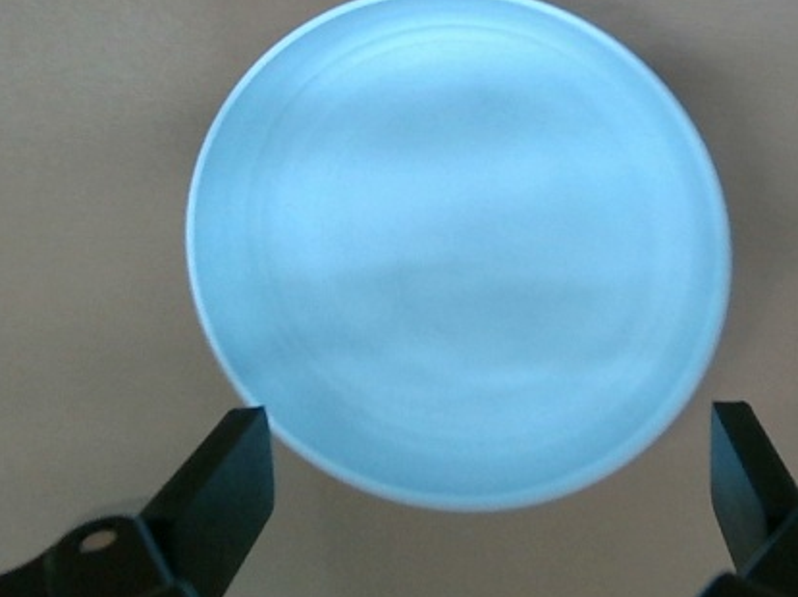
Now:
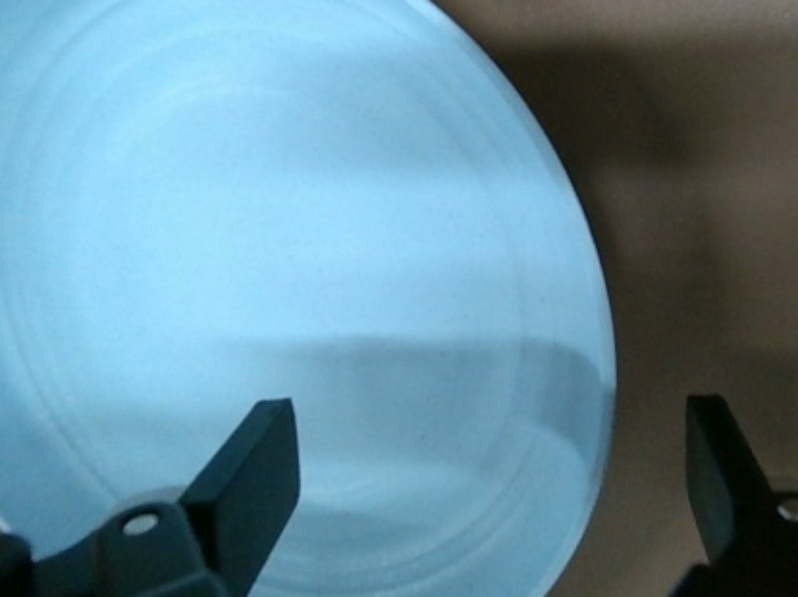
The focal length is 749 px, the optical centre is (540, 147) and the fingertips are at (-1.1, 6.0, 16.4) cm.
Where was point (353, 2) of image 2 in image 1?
[530, 36]
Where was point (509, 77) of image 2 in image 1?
[652, 69]
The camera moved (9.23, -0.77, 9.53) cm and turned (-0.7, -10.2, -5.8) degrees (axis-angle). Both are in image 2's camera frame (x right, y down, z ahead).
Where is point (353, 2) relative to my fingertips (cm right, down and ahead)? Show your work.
Same point in image 1: (530, 36)
Lens distortion: small
With the camera's turn undone = (530, 36) rotated by (0.7, 10.2, 5.8) degrees = (676, 31)
Parallax in x = 676 - 353 = 323 px
Pixels from centre = 676 - 540 = 136 px
Depth = (focal length · move right - pixels from centre · move ahead) / parallax = (749 · 9.23 - 136 · 9.53) / 323 = (6913.27 - 1296.08) / 323 = 5617.19 / 323 = 17.4 cm
Right of the camera = (x - centre x) · depth / focal length = (353 - 540) · 17.4 / 749 = -4.3 cm
Down from the camera = (y - centre y) · depth / focal length = (2 - 147) · 17.4 / 749 = -3.4 cm
From the fingertips = (right, down, depth) - fingertips = (-4.3, -3.4, 17.4) - (-1.1, 6.0, 16.4) = (-3.2, -9.4, 1.0) cm
If I closed now, would that point be between the fingertips? no
